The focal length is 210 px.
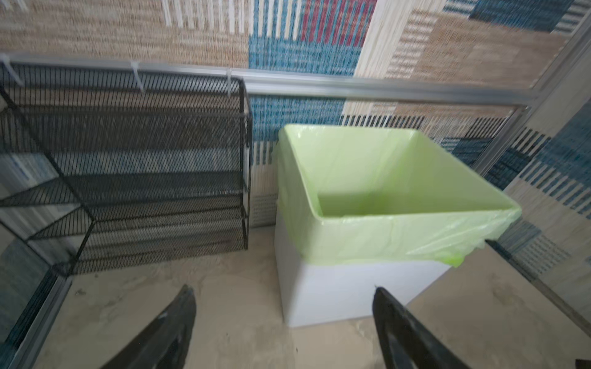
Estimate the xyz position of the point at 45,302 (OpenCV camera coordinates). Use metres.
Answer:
(-0.497, 0.242, 0.430)

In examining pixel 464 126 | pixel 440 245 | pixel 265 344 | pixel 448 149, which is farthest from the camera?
pixel 448 149

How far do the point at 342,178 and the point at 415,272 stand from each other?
0.678ft

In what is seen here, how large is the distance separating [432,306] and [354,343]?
0.22m

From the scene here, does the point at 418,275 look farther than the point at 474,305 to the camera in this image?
No

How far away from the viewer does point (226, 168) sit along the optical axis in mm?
470

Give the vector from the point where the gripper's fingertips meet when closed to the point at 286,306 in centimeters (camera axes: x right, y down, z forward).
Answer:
(0.6, 17.2, 29.1)

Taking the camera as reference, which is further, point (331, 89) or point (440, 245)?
point (331, 89)

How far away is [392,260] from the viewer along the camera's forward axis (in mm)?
288

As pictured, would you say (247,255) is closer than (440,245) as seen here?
No

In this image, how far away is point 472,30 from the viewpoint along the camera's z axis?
41.9cm

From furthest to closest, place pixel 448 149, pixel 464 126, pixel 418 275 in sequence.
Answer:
pixel 448 149
pixel 464 126
pixel 418 275

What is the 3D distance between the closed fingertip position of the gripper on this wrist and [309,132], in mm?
320

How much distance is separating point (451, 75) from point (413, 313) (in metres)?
0.51

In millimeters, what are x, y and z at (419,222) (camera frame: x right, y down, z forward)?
(158, 47, 240)

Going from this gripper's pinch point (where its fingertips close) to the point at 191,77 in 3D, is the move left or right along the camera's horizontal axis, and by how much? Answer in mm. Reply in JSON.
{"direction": "left", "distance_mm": 141}

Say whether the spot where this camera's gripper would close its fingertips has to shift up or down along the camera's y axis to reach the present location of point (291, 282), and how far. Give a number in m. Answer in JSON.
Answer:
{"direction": "down", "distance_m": 0.108}

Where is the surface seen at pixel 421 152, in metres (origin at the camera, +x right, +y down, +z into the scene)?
(0.273, -0.048, 0.409)

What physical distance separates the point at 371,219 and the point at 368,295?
0.707 ft

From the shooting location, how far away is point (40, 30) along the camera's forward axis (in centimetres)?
27.1

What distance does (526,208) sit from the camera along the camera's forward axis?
60.5 centimetres

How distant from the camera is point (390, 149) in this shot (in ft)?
1.43

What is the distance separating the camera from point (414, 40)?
40.4 cm

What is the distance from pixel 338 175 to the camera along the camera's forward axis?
449mm

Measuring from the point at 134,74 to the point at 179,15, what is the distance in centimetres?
10.4

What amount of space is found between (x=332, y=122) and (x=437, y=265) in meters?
0.32

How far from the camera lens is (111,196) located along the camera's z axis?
0.43 m
